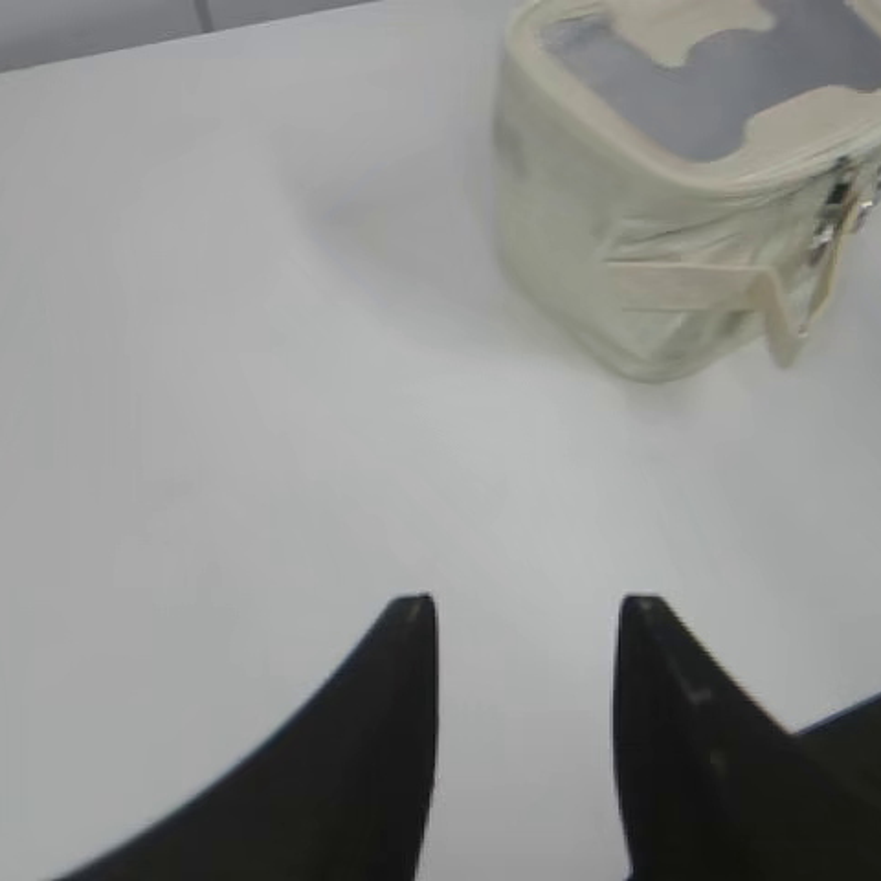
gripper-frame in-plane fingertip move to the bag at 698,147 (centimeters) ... right by 7.3, then up by 4.4
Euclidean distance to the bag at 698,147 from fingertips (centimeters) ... 29.3
